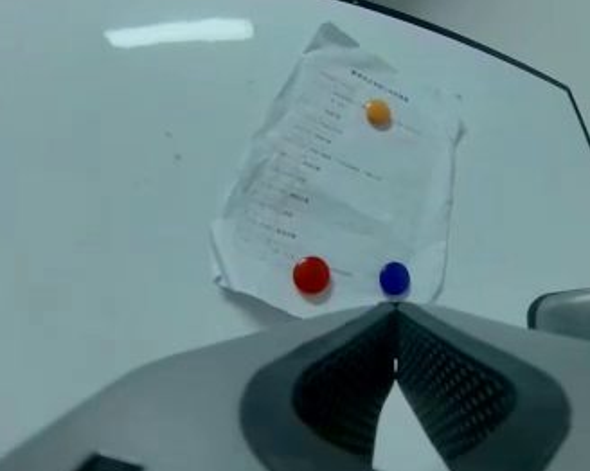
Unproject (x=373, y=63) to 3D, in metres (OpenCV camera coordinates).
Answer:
(0.083, -0.203, 0.271)

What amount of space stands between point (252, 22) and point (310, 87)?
0.12 m

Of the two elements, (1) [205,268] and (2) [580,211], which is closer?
(1) [205,268]

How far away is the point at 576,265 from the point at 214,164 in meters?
0.49

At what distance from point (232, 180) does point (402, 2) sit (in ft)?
6.20

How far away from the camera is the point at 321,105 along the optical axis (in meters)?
0.26

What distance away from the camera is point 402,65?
28.3 centimetres

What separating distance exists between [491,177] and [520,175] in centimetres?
6.4

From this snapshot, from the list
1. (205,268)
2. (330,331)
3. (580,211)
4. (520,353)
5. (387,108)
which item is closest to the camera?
(520,353)

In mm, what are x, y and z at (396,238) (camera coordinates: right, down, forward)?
(92, 5, 243)

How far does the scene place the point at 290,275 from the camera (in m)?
0.23

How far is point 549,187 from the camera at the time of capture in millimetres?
285

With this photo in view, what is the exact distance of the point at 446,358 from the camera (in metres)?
0.07

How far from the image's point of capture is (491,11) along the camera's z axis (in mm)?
691

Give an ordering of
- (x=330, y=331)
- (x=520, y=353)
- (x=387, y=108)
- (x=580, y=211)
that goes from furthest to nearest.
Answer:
(x=580, y=211) → (x=387, y=108) → (x=330, y=331) → (x=520, y=353)

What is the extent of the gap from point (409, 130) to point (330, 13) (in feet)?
0.65

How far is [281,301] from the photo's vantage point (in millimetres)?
220

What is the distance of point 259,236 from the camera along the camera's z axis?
9.00 inches

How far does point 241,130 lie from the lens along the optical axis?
0.24 m

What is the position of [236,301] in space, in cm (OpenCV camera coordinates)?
(-4.5, 5.0, 22.2)

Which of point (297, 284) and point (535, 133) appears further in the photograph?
point (535, 133)

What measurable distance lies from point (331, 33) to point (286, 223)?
0.723 feet

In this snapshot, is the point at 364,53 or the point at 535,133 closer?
the point at 364,53
